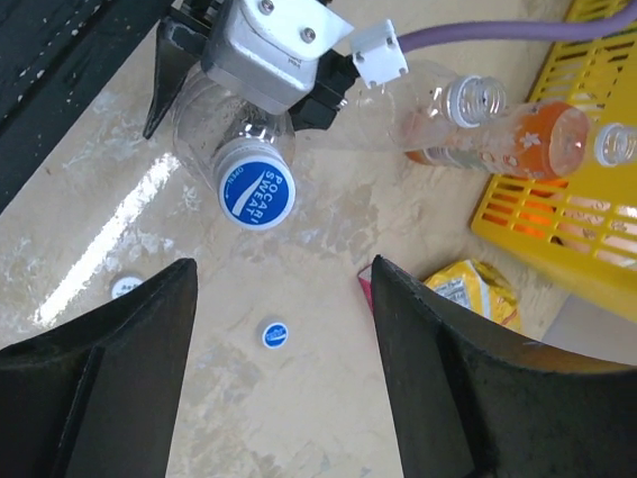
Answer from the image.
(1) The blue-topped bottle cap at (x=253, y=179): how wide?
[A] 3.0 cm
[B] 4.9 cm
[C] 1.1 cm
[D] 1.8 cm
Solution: [A]
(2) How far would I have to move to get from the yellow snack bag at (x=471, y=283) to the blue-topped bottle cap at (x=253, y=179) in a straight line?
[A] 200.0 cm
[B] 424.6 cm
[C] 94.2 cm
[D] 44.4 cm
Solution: [D]
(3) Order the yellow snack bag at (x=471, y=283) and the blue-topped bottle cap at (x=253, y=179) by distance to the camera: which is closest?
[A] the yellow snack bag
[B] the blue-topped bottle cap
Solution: [B]
